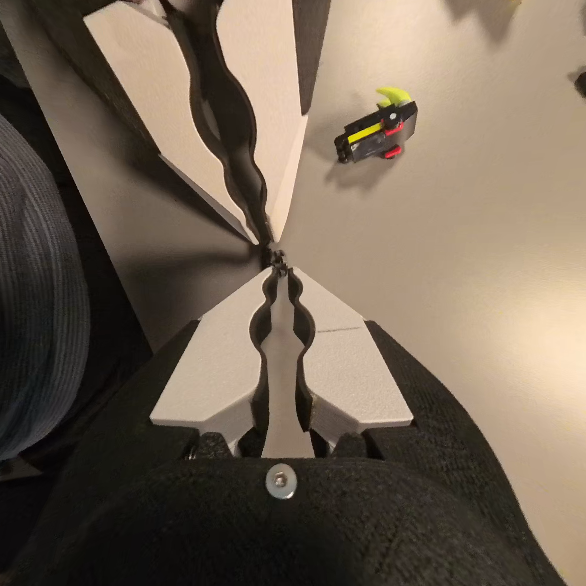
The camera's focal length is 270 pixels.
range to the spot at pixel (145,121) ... 10.1 cm
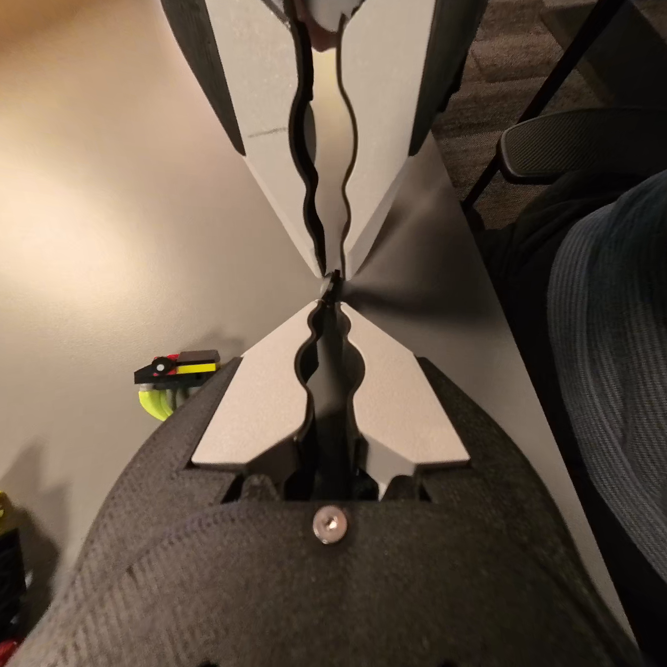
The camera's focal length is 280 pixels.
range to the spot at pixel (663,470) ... 14.5 cm
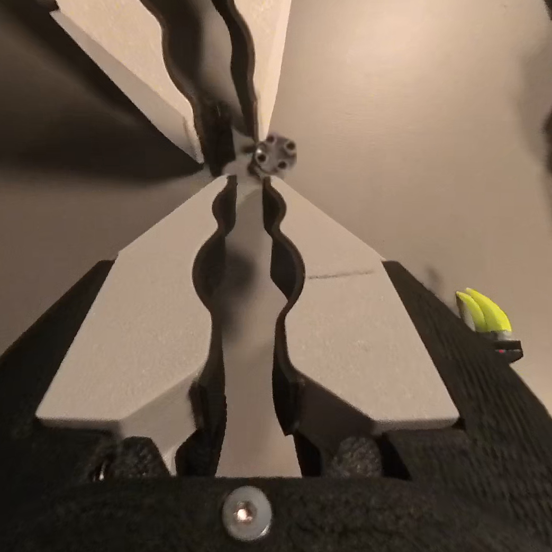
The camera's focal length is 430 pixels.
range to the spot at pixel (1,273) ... 13.7 cm
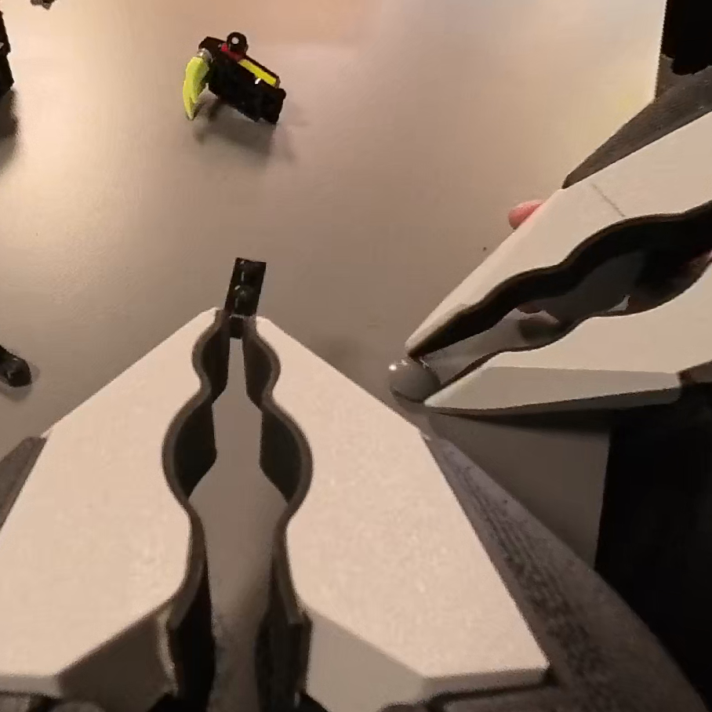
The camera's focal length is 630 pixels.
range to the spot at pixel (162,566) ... 7.1 cm
